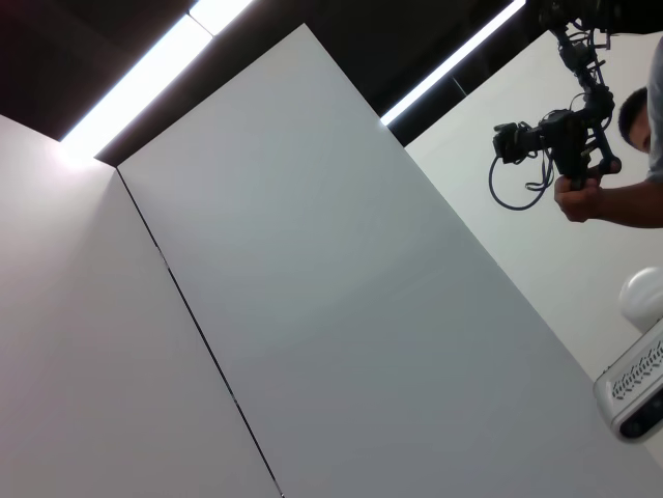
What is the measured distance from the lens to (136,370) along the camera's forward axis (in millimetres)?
856

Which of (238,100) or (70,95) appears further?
(70,95)

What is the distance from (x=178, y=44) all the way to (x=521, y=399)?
2.48 metres

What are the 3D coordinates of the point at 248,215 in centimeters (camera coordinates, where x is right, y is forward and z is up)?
(-13.5, 110.9, 6.4)

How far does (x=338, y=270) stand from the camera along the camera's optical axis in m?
1.01

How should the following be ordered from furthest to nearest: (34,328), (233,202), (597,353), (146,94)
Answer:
(146,94) → (597,353) → (233,202) → (34,328)

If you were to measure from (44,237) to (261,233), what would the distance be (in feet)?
1.14

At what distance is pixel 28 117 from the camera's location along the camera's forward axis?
2990 millimetres

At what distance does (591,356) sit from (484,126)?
2.527 feet

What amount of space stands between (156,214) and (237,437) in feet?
1.49

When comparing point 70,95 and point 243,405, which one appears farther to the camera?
point 70,95

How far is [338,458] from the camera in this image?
3.054ft

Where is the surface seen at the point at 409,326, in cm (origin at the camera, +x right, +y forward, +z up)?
(12.7, 94.3, -11.1)

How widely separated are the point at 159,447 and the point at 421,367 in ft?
1.24

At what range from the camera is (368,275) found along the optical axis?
3.258ft

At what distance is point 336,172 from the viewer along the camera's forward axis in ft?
3.51

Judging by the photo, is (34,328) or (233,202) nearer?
(34,328)

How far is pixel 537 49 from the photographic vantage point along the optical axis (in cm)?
204.9

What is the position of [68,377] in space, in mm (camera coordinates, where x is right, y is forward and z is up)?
(-296, 738, -145)

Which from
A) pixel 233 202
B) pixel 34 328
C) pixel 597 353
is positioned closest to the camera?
pixel 34 328

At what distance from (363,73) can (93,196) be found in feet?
9.29

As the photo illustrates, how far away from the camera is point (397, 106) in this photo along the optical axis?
12.214 feet

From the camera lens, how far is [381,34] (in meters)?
3.57
